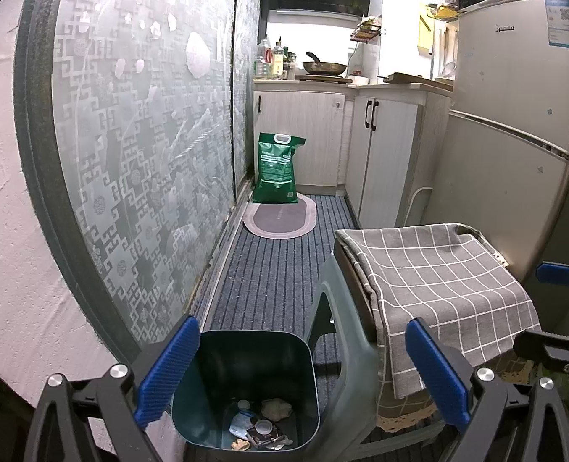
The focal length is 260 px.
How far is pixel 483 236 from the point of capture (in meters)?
0.40

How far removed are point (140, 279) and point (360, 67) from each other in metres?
1.94

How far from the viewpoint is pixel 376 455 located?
1.316 ft

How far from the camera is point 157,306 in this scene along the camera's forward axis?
0.49 meters

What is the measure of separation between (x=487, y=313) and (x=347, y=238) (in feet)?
0.73

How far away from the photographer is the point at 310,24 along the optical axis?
145.5cm

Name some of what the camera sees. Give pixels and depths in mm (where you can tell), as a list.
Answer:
- tall fridge (513, 127)
- striped floor mat (277, 269): 1021 mm
- cloth-draped stool (437, 286): 301 mm
- patterned sliding glass door (143, 169)
- frying pan (324, 66): 1410 mm
- dark green trash bin (244, 387): 529 mm

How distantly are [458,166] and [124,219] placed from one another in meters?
0.71

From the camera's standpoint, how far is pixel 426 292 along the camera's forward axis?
0.29 metres

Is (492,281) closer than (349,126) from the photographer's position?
Yes

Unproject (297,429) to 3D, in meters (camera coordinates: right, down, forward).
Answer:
(0.023, 0.468, 0.479)

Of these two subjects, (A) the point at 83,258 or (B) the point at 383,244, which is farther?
(B) the point at 383,244

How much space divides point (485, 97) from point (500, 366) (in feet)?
1.66

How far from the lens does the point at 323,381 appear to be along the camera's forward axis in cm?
60.8

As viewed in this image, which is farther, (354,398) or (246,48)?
(246,48)

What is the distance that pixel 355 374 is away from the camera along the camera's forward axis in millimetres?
258

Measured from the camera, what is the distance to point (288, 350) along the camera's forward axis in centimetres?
44.4

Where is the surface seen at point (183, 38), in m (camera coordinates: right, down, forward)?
(-0.251, -0.468, 0.460)
